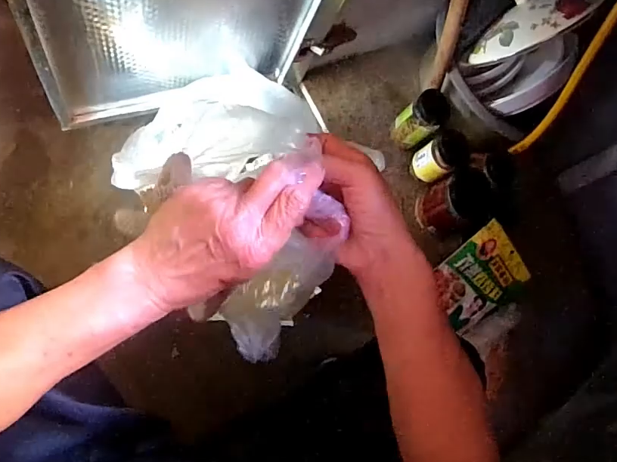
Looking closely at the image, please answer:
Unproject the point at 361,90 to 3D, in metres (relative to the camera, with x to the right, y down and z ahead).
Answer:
(0.100, -0.243, 0.794)

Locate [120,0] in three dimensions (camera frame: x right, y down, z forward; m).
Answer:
(-0.260, -0.331, 0.566)

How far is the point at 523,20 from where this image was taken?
0.553 metres

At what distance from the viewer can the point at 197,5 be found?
2.031 feet

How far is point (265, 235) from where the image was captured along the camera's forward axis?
0.291 metres

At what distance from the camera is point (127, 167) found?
399 millimetres

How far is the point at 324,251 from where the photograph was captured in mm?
342

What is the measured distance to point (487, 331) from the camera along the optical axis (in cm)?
69.2

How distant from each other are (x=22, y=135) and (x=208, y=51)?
0.385 meters

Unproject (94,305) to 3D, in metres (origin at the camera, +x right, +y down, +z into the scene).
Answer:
(-0.135, 0.052, 0.276)

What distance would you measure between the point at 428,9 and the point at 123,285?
712 millimetres

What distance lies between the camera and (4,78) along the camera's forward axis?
0.709m

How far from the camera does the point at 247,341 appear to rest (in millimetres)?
411

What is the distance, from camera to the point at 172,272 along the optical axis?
29.6 centimetres
